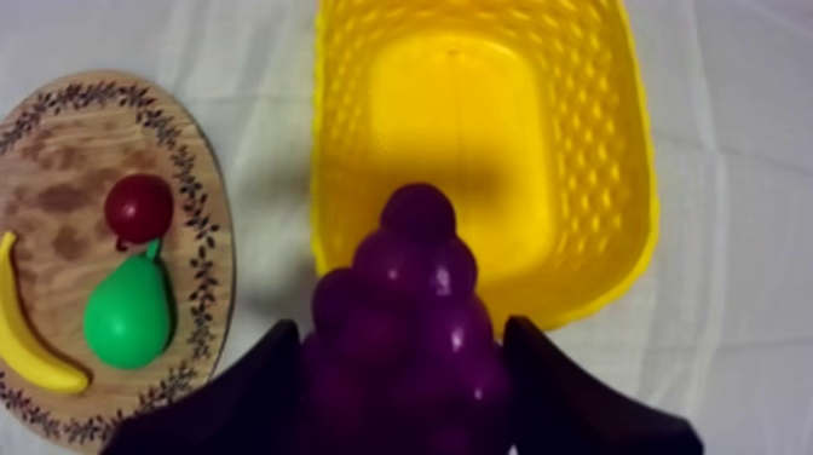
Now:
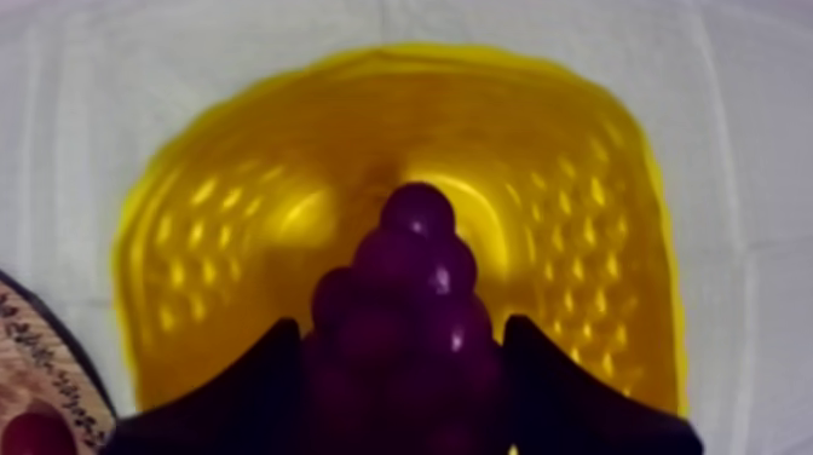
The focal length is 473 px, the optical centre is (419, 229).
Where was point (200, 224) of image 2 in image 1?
[352, 19]
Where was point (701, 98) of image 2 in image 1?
[679, 38]
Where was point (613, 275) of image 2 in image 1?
[603, 87]
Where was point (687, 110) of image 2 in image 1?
[668, 44]
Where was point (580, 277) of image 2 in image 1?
[583, 100]
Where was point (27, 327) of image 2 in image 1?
[159, 114]
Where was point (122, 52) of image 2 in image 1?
out of view
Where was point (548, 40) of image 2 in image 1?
out of view
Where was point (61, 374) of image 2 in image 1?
[180, 149]
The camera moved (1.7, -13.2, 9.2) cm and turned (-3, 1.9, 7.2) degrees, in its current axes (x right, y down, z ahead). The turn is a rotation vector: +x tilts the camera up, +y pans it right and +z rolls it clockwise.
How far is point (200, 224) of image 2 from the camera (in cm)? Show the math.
Match in image 1: (352, 19)
Lens distortion: too large to triangulate
Estimated depth: about 16.2 cm
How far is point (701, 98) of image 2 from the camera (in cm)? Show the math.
Match in image 1: (679, 38)
Lens distortion: too large to triangulate
Estimated depth: about 25.3 cm
